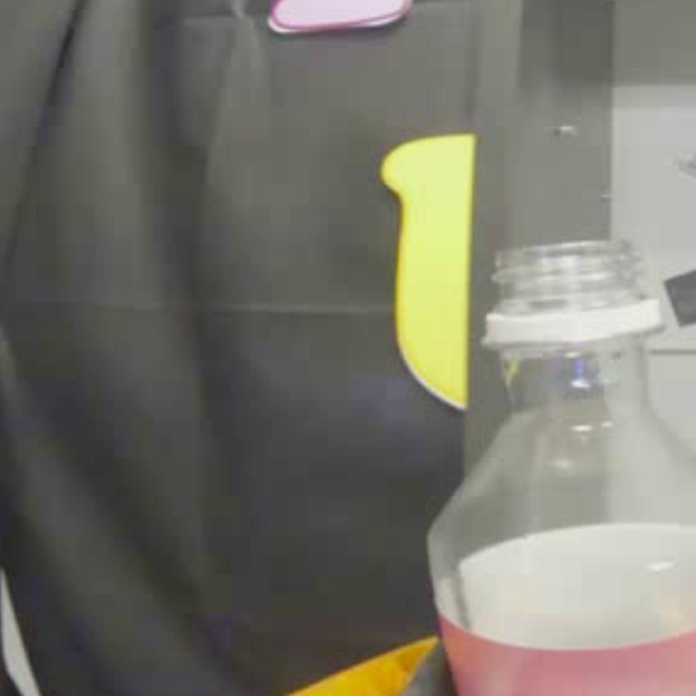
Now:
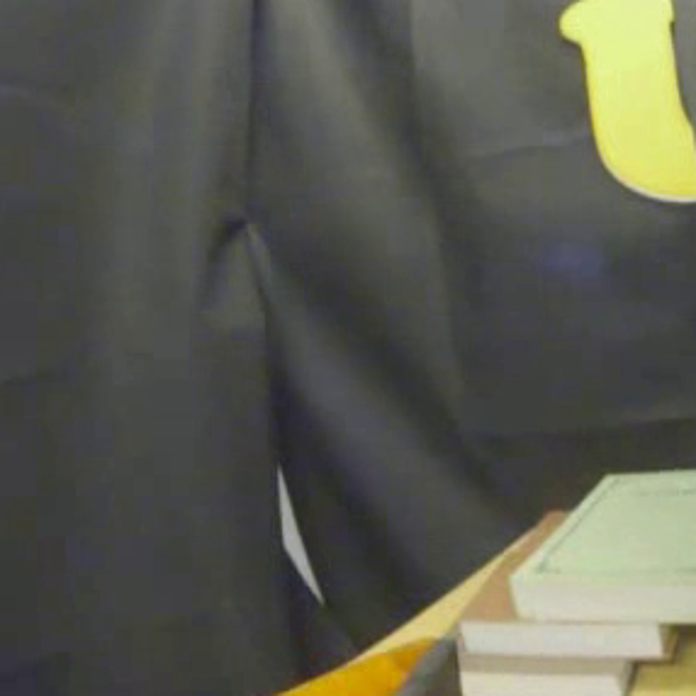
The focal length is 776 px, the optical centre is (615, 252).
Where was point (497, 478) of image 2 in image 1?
[246, 669]
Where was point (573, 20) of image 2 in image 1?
[400, 164]
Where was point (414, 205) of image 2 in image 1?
[174, 348]
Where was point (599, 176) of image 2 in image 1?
[392, 365]
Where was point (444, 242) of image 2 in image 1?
[199, 399]
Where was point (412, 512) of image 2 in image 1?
[155, 684]
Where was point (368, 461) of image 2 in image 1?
[98, 618]
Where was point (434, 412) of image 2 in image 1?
[170, 585]
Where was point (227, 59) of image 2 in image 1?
[18, 122]
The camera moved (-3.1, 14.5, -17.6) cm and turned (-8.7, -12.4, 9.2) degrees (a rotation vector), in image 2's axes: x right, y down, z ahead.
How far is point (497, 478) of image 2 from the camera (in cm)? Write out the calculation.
In image 1: (246, 669)
Lens distortion: too large to triangulate
Estimated depth ≈ 111.6 cm
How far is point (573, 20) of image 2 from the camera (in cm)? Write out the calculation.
In image 1: (400, 164)
Lens distortion: too large to triangulate
Estimated depth ≈ 105.0 cm
